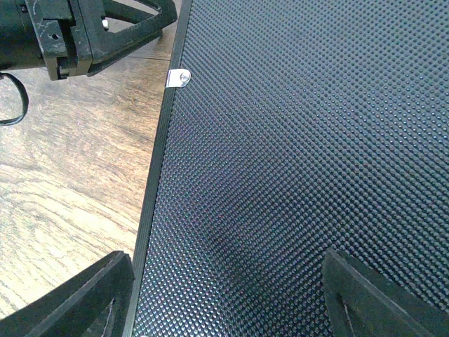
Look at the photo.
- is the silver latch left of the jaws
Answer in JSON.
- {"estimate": true}
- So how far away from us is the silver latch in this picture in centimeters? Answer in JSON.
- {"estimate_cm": 14.8}
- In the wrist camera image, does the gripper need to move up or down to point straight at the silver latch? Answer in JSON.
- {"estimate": "up"}
